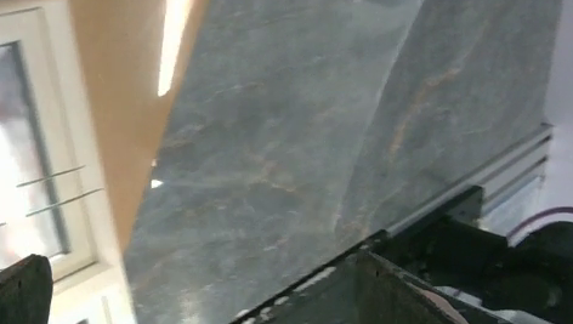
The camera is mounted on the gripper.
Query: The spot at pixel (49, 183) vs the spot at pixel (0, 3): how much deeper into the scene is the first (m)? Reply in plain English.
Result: My estimate is 0.030 metres.
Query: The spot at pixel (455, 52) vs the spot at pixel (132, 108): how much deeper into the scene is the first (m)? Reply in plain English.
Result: My estimate is 0.244 metres.
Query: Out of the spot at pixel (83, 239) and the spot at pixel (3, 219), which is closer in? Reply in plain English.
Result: The spot at pixel (3, 219), by the look of it.
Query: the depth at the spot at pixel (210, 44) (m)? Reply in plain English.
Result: Close to 0.284 metres.
